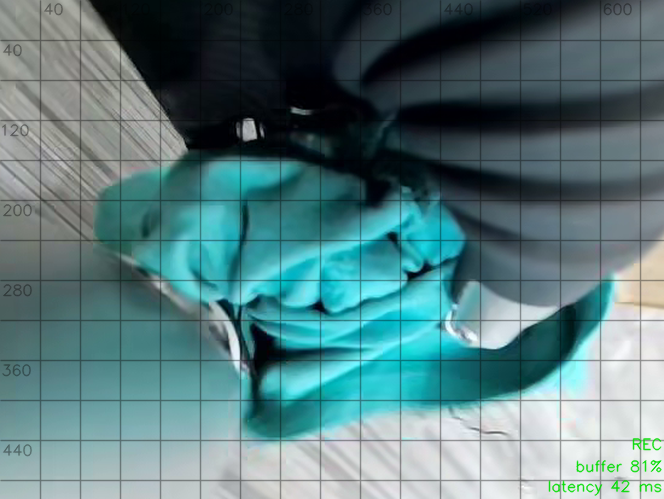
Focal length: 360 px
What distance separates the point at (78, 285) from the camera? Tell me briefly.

Approximately 83mm.

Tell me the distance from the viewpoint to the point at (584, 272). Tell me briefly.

Looks like 79mm.

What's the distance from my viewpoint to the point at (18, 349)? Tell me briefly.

67mm.

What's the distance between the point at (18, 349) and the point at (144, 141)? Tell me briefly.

Around 555mm.

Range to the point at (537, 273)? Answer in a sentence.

It's roughly 81mm from the lens.

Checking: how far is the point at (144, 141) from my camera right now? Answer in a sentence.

The point at (144, 141) sits about 548mm away.

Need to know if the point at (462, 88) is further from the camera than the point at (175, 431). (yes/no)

No

